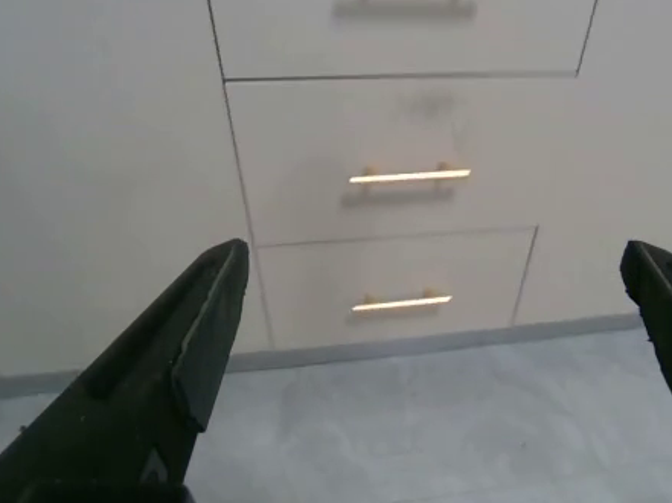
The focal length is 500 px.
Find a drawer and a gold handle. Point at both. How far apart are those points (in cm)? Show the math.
Drawer: at (293, 34), depth ≈ 51.5 cm
Gold handle: at (432, 297), depth ≈ 80.8 cm
Difference in the image plane ≈ 33.5 cm
Depth difference = 80.8 - 51.5 = 29.3 cm
Total distance = √(difference in the image plane² + depth difference²) = √(33.5² + 29.3²) = 44.5 cm
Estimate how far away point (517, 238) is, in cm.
76.9
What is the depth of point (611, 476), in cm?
82.0
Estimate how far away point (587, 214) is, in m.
0.763
